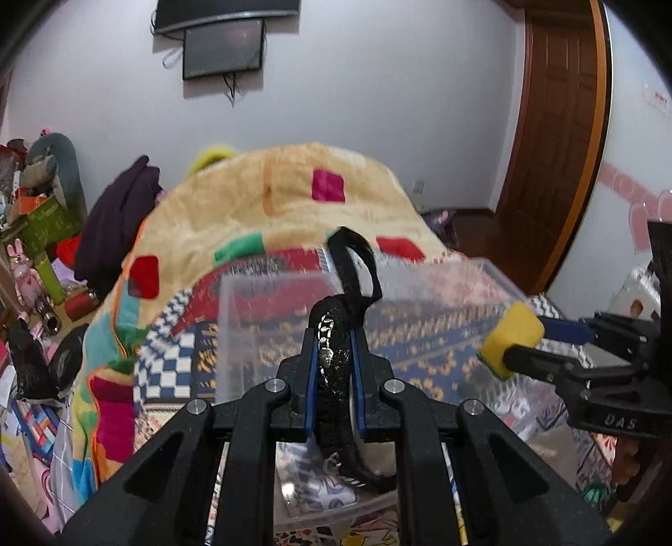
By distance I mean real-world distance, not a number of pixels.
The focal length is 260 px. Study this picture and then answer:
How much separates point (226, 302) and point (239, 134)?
131.2 centimetres

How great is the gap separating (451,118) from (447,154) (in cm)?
27.5

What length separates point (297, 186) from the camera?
0.576 metres

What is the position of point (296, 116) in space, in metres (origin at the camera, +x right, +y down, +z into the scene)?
(-0.211, -0.821, 1.185)

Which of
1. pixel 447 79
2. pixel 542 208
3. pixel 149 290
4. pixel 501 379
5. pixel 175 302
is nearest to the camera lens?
pixel 501 379

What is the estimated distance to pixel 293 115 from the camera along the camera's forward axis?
117.5cm

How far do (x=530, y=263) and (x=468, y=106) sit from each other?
1220 mm

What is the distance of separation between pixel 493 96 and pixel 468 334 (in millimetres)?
2055

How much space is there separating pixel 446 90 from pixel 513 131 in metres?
0.776

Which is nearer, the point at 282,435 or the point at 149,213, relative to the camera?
the point at 282,435

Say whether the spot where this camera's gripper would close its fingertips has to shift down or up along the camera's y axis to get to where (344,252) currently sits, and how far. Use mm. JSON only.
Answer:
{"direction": "up", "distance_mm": 45}

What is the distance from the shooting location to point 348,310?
0.409ft

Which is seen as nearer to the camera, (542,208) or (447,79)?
(447,79)

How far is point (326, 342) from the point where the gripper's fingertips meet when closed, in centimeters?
1.9

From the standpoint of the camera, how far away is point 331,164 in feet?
2.041

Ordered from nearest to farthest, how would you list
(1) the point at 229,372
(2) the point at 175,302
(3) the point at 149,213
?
(1) the point at 229,372 < (2) the point at 175,302 < (3) the point at 149,213

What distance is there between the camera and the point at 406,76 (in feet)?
3.833

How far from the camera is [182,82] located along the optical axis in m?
0.857

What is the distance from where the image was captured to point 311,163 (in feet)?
1.975

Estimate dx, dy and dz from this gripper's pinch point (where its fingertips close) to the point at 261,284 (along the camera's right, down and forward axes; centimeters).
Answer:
(-5.4, -2.5, 5.3)

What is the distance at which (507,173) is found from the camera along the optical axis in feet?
5.690

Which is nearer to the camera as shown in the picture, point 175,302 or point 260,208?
point 175,302

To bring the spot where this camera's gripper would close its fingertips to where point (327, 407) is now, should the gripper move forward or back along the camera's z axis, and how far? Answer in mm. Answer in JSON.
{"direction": "back", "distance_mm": 33}

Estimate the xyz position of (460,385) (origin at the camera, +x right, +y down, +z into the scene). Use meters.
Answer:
(0.113, 0.104, 0.199)

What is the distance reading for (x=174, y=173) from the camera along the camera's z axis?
113.9 cm

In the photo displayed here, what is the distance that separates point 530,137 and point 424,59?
104.7 cm

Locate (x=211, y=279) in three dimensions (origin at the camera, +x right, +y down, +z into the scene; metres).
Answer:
(-0.181, 0.011, 0.346)
